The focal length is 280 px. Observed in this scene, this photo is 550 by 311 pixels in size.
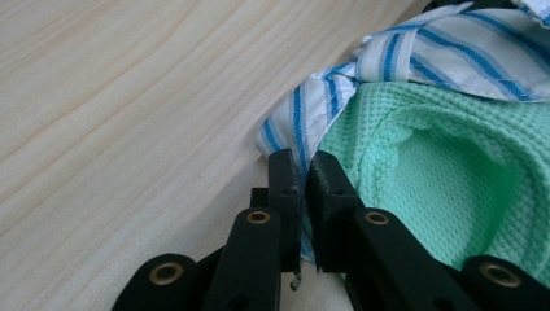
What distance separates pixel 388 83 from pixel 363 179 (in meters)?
0.035

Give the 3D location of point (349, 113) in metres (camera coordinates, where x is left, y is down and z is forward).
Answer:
(-0.027, -0.016, 0.103)

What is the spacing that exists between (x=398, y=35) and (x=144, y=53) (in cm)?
11.3

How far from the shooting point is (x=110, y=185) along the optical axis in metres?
0.111

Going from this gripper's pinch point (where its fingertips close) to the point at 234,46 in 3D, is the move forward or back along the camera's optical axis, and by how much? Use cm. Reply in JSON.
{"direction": "forward", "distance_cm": 2.8}

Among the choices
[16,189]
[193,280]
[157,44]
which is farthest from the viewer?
[157,44]

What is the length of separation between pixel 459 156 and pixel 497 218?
23 mm

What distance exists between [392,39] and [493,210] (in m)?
0.068

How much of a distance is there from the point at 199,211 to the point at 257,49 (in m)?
0.084

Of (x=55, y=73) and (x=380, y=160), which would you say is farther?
(x=55, y=73)

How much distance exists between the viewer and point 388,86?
0.099 m

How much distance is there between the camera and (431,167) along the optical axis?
3.95 inches

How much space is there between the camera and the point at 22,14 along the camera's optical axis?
13.8 cm

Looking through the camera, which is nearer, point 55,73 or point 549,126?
point 549,126

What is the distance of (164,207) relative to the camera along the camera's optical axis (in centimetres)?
11.0

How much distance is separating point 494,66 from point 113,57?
15.7cm

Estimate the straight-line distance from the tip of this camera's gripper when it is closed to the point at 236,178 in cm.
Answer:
2.6

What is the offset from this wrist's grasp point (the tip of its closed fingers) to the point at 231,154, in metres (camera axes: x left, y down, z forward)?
(0.028, -0.008, 0.006)

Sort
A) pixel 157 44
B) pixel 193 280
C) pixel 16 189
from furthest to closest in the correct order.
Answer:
pixel 157 44 → pixel 16 189 → pixel 193 280

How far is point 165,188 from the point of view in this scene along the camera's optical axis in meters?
0.112

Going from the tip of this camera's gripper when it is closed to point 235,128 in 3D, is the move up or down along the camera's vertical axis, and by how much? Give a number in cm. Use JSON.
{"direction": "up", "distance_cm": 1.9}

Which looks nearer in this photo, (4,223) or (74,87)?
(4,223)

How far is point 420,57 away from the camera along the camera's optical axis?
0.100m

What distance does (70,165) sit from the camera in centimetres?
11.3

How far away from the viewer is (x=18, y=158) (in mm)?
112

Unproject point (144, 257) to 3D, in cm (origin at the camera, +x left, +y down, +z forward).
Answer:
(4.8, 3.7, 10.3)

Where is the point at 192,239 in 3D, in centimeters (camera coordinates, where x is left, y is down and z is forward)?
(3.1, 3.2, 10.6)
